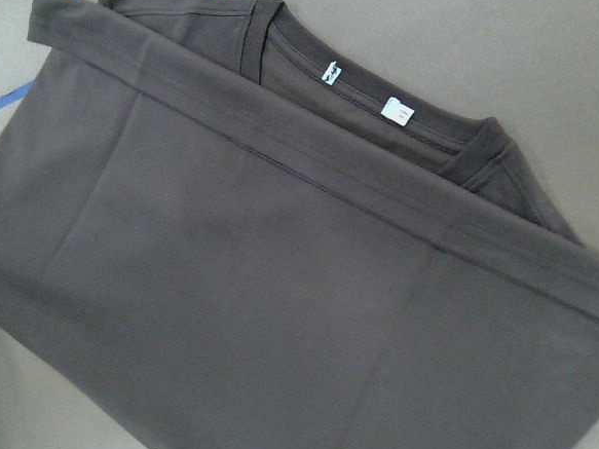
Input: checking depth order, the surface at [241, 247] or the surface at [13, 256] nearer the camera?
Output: The surface at [241, 247]
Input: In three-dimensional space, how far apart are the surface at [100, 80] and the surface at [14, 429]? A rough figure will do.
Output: Roughly 334 mm
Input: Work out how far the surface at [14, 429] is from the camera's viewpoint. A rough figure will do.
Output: Roughly 450 mm
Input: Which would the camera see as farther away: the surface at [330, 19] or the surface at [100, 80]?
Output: The surface at [100, 80]
